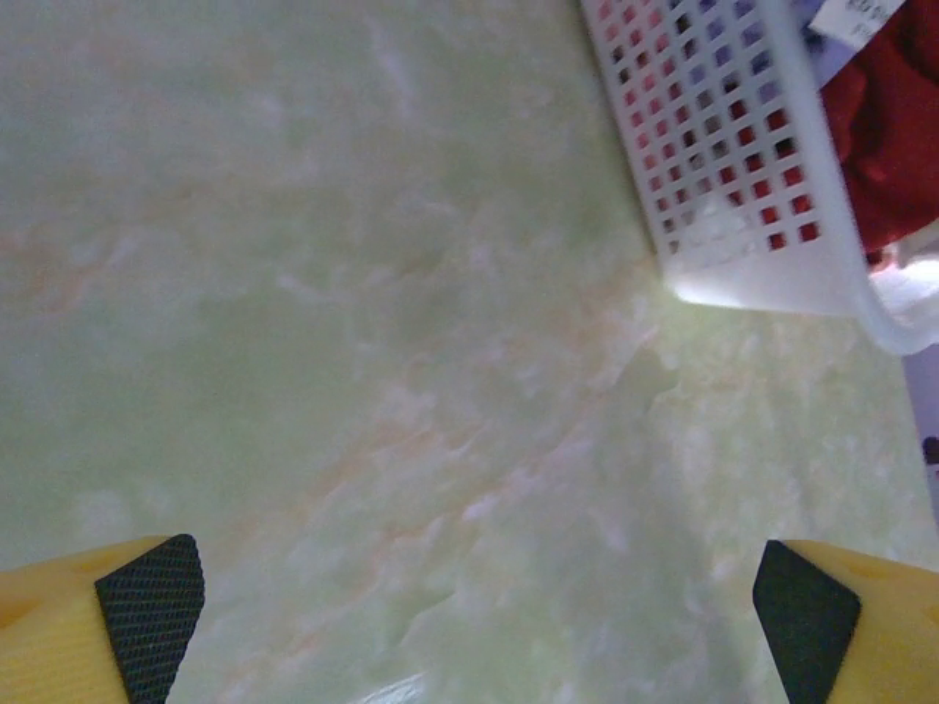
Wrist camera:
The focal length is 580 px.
<question>In photo terms, if a rope tied to the white basket at (709, 79) is pulled rightwards, does the white basket at (709, 79) move away from the centre or toward the centre?</question>
<answer>Away from the centre.</answer>
<question>Suppose the red cloth at (882, 101) gets bumped rightward in the photo. Does that move it toward the centre?</question>
<answer>No.</answer>
